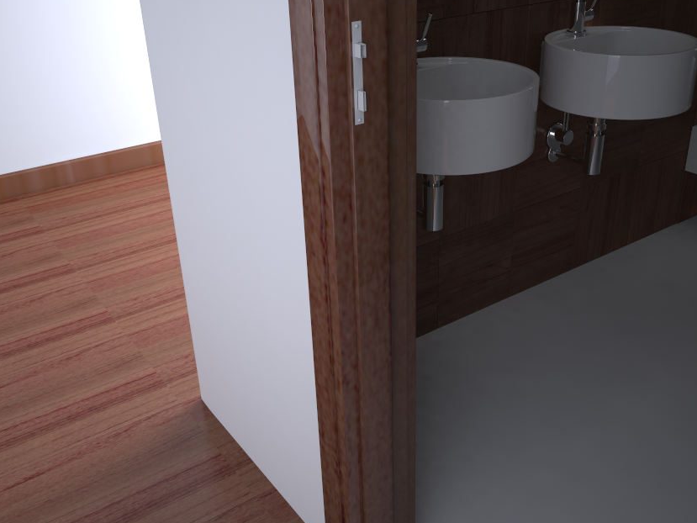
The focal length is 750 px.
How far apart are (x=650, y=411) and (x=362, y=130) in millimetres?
1353

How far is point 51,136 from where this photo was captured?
3.49m

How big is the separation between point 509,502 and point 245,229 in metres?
0.87

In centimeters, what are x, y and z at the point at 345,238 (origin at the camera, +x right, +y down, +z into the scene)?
(0, -3, 109)

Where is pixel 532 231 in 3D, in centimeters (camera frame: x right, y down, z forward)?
(61, -10, 245)

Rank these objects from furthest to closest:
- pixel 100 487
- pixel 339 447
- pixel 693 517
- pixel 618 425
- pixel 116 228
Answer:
pixel 116 228 > pixel 618 425 > pixel 100 487 > pixel 693 517 > pixel 339 447

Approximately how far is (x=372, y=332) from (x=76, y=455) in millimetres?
1087

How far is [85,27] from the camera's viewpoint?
339cm

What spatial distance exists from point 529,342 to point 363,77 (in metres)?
1.47

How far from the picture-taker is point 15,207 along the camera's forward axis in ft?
11.0

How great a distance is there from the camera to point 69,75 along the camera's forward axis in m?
3.43

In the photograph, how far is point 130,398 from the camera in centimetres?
210

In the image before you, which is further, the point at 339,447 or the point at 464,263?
the point at 464,263

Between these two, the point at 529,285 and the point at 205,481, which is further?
the point at 529,285

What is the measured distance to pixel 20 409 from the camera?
2078 millimetres

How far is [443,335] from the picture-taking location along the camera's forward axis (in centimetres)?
232

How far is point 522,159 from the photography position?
1.67 meters

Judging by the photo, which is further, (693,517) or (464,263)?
(464,263)

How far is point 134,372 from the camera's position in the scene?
2211 mm

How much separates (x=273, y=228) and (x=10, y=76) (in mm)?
2471

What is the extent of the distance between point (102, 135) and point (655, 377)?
107 inches

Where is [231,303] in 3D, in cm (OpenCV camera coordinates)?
(-26, 9, 166)

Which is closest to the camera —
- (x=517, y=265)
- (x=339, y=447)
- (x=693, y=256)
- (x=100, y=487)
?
(x=339, y=447)
